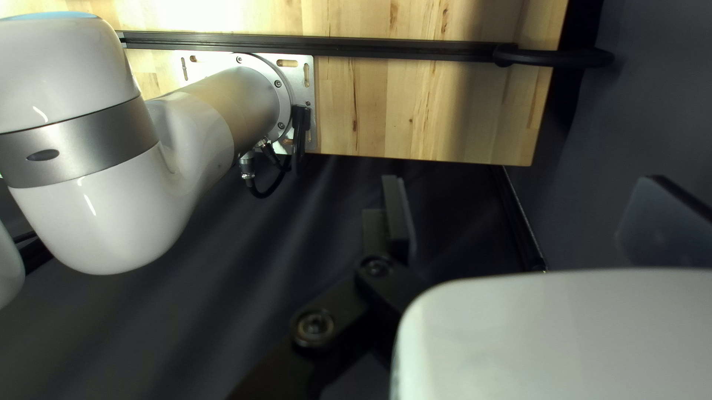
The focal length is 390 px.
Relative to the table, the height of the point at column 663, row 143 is 8 cm.
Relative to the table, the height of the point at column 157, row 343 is 18 cm.
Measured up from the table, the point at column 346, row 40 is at 0 cm.
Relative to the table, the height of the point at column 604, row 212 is 3 cm.
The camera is 50 cm above the table.
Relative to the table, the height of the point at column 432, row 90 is 0 cm.
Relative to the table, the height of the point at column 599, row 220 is 2 cm.
